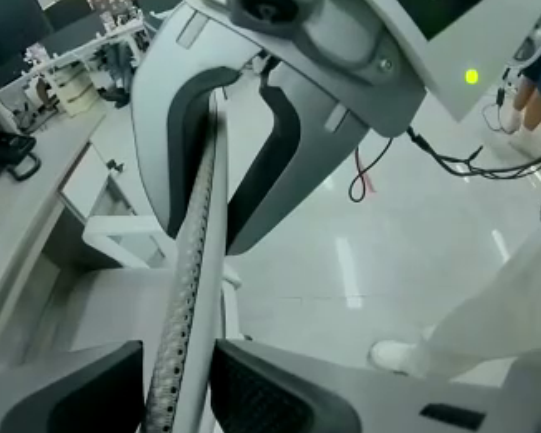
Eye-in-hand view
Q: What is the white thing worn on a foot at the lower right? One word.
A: Shoe
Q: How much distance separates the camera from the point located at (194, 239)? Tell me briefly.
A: About 11 cm.
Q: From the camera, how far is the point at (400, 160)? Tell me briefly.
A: The depth is 144 cm.
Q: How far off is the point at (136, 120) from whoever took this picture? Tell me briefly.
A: It's roughly 9 cm from the lens.
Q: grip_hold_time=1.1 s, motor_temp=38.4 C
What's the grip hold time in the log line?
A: The grip hold time is 1.1 s.
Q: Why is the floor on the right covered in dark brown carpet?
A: It isn't; it's a pale, shiny floor.
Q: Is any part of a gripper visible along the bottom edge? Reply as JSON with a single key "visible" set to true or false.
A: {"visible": true}
